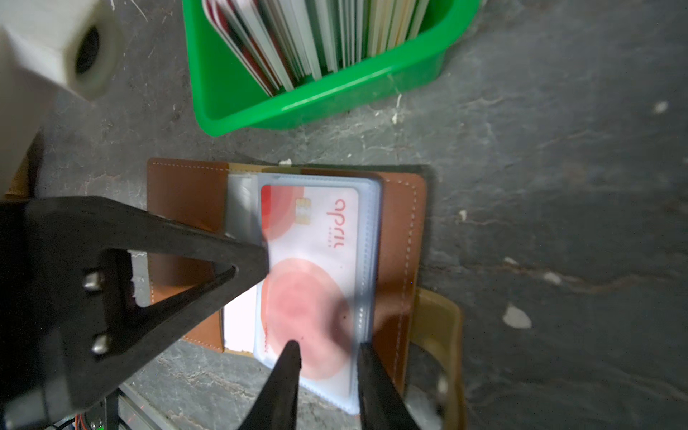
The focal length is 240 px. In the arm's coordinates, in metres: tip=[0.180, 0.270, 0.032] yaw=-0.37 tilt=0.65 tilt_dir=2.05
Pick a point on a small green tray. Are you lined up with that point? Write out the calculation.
Small green tray: at (213, 65)
Spot straight below the gripper: (338, 339)
Offset right in the image ≈ -0.042 m
Offset up in the image ≈ 0.106 m
Image right, in the arm's axes = (cos(yaw), sin(yaw)) = (cos(-0.37), sin(-0.37)) = (0.932, -0.362)
Image up, in the arm's axes = (-sin(yaw), cos(yaw)) = (0.362, 0.932)
Move = offset right · image right + offset up · image up = -0.042 · (0.932, -0.362) + 0.106 · (0.362, 0.932) = (-0.001, 0.114) m
Goal = tip + move = (0.180, 0.270) + (-0.001, 0.114) = (0.179, 0.384) m
Distance to move = √((-0.001)² + 0.114²) = 0.114 m
Lined up (within 0.02 m)? 0.114 ≥ 0.02, so no
